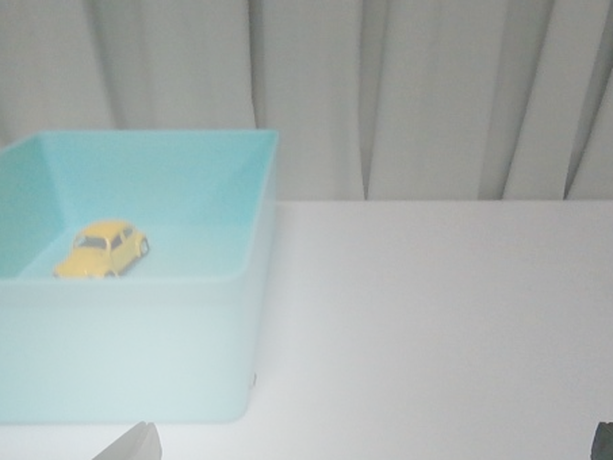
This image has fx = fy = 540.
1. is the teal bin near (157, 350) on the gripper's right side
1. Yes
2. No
2
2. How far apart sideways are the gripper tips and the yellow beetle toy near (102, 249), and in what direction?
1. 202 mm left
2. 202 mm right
1
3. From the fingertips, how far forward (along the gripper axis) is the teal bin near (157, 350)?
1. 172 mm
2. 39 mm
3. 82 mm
1
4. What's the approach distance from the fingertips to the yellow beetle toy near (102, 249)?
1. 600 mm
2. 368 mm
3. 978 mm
2
